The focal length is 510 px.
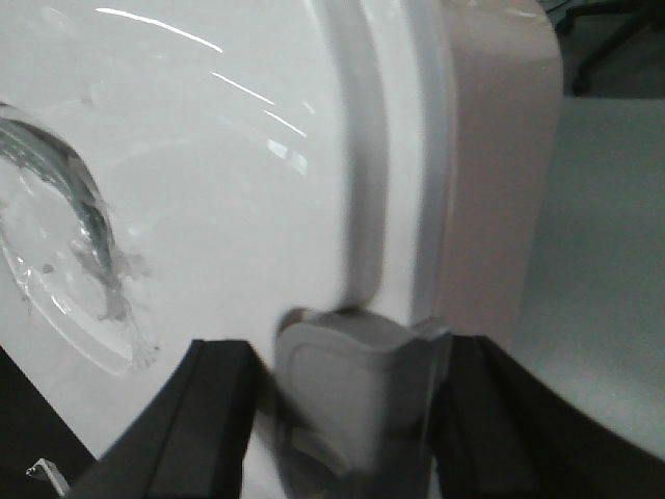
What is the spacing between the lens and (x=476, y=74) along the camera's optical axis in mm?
111

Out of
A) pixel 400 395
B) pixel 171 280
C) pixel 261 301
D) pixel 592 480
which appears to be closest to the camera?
pixel 592 480

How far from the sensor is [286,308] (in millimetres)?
116

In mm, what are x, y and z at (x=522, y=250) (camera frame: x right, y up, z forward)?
(63, -6, 173)

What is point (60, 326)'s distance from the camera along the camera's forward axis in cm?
26.9

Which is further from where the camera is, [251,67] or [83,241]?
[83,241]

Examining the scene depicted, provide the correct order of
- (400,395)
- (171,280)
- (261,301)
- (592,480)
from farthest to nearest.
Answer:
(171,280) → (261,301) → (400,395) → (592,480)

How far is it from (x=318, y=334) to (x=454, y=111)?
0.052m

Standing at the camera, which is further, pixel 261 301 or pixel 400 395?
pixel 261 301

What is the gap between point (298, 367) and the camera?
0.105 m

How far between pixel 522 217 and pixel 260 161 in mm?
90

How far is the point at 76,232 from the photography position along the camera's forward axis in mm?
182

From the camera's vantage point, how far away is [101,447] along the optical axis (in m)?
0.299

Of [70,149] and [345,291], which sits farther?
[70,149]

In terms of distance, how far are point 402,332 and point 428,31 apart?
0.192 feet

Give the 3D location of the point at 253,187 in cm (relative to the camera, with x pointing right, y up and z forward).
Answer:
(-1.8, 1.0, 11.6)

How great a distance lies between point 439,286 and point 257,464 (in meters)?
0.061

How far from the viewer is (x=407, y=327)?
0.104 meters

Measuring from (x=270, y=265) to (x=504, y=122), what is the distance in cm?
6.6

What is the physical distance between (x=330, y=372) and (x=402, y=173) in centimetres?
4.2

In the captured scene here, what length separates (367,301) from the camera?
0.365 ft

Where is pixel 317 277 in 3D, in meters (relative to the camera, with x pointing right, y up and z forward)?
(-0.003, -0.010, 0.110)

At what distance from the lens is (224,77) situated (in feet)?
0.366
